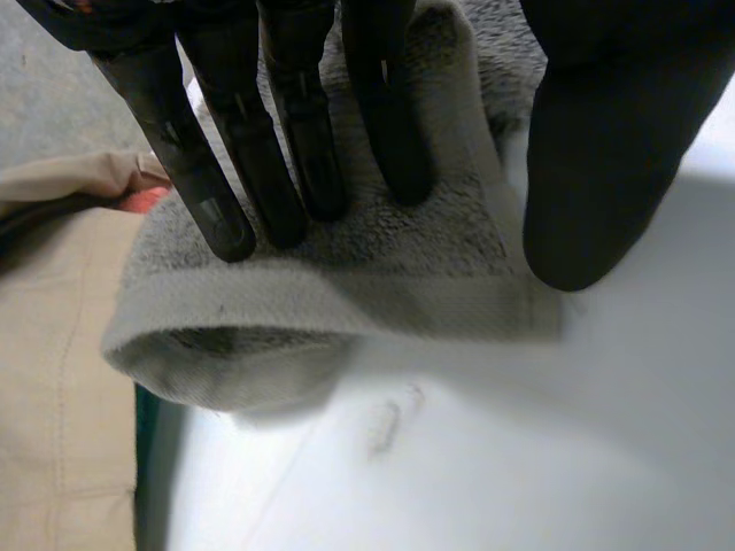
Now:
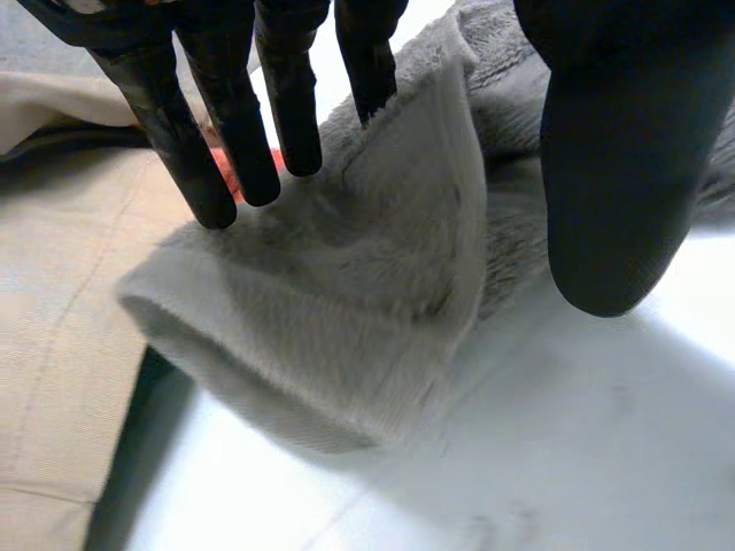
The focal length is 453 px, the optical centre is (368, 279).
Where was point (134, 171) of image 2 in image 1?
[87, 229]
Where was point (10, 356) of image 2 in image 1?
[34, 402]
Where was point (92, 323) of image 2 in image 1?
[88, 359]
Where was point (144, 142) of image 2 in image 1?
[88, 203]
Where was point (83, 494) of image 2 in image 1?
[122, 486]
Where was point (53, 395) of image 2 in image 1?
[75, 421]
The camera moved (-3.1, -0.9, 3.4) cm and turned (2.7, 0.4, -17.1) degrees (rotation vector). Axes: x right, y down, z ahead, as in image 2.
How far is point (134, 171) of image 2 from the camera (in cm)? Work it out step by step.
Match in image 1: (87, 229)
Lens distortion: small
Corrected for the turn = (87, 229) rotated by (-2.7, -0.4, 17.1) degrees = (109, 170)
Disparity in x = 109 − 134 = -25 px
Pixels from centre = 109 − 368 = -259 px
Depth = (focal length × move right − pixels from centre × move ahead) ÷ disparity = (453 × (-3.1) − (-259) × 3.4) ÷ (-25) = (-1404.3 − (-880.6)) ÷ (-25) = -523.7 ÷ (-25) = 20.9 cm
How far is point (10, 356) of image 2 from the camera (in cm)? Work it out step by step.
Match in image 1: (34, 402)
Lens distortion: small
Corrected for the turn = (34, 402) rotated by (-2.7, -0.4, 17.1) degrees = (1, 319)
Disparity in y = 319 − 356 = -37 px
Pixels from centre = 319 − 279 = 40 px
Depth = (focal length × move down − pixels from centre × move ahead) ÷ disparity = (453 × (-0.9) − 40 × 3.4) ÷ (-37) = (-407.7 − 136) ÷ (-37) = -543.7 ÷ (-37) = 14.7 cm
